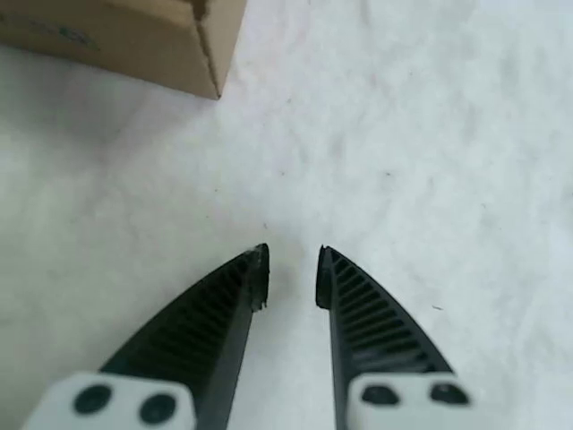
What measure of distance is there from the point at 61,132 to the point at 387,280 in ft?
0.51

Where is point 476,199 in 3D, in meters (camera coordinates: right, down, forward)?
(0.089, -0.008, 0.196)

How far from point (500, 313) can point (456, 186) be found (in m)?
0.06

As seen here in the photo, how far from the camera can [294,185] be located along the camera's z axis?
0.18 meters

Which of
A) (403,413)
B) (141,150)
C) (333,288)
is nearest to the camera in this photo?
(403,413)

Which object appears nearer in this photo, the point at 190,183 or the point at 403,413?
the point at 403,413

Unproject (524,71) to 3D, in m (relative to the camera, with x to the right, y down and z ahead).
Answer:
(0.116, -0.073, 0.204)

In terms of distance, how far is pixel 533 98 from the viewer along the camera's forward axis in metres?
0.20

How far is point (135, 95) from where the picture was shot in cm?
17.1

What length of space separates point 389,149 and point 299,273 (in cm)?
7.2

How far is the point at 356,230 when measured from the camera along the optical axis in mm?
183

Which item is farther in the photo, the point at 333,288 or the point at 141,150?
the point at 141,150

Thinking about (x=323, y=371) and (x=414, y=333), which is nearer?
(x=414, y=333)

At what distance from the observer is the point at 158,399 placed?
0.245 ft

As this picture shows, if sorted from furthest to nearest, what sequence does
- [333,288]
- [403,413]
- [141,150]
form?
[141,150], [333,288], [403,413]

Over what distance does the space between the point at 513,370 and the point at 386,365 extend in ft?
0.45

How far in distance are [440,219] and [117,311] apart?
149 mm

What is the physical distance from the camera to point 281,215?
0.587 feet

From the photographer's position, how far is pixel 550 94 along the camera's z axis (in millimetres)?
206

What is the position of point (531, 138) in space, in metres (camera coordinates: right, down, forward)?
(0.119, -0.038, 0.202)

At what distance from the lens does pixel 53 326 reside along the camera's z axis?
0.16 metres

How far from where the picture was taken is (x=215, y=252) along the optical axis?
17.1 cm
